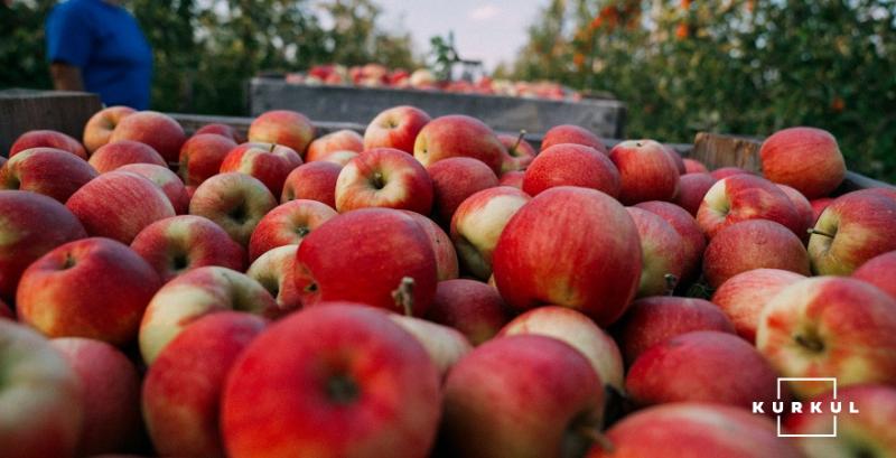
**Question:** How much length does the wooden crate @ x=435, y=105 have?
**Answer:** 1.15m.

